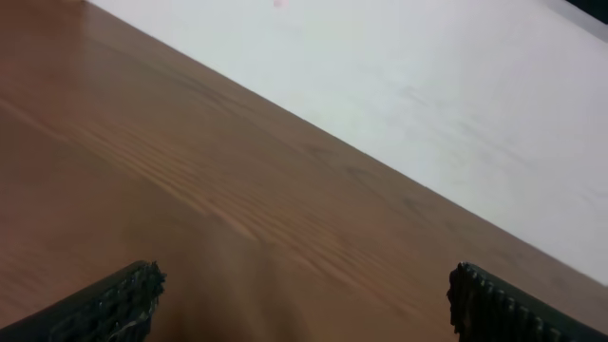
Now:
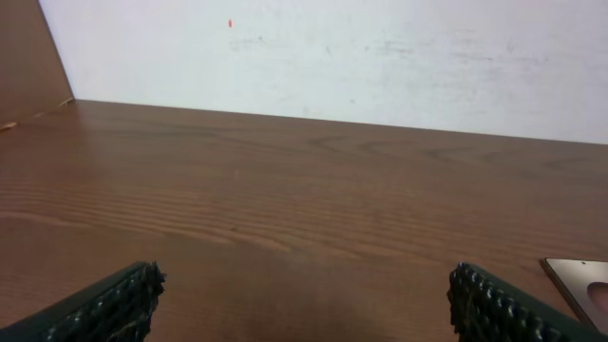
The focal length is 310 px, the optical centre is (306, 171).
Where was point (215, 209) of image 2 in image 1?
[198, 173]
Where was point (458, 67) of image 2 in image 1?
[458, 136]
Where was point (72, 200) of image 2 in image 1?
[51, 104]
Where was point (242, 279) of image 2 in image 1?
[206, 254]
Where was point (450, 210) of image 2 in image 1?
[409, 260]
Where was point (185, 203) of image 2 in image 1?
[170, 156]
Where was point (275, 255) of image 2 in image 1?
[244, 241]
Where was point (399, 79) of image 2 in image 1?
[405, 124]
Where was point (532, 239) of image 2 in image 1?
hidden
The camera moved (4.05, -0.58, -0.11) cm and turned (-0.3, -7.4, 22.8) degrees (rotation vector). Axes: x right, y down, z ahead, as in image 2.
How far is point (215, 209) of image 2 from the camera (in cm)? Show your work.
Same point in image 1: (198, 173)
Lens distortion: small
Without the rotation = (198, 173) rotated by (0.3, 7.4, -22.8) degrees = (249, 204)
Disparity in x = 249 - 215 = 34 px
Pixels from centre = 249 - 306 = -57 px
Depth = (focal length * move right - pixels from centre * move ahead) / disparity = (310 * 4.05 - (-57) * (-0.11)) / 34 = (1255.5 - 6.27) / 34 = 1249.23 / 34 = 36.7 cm
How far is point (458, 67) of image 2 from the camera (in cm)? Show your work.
Same point in image 1: (458, 136)
Lens distortion: small
Without the rotation = (458, 136) rotated by (0.3, 7.4, -22.8) degrees = (482, 63)
Disparity in x = 482 - 458 = 24 px
Pixels from centre = 482 - 306 = 176 px
Depth = (focal length * move right - pixels from centre * move ahead) / disparity = (310 * 4.05 - 176 * (-0.11)) / 24 = (1255.5 - (-19.36)) / 24 = 1274.86 / 24 = 53.1 cm
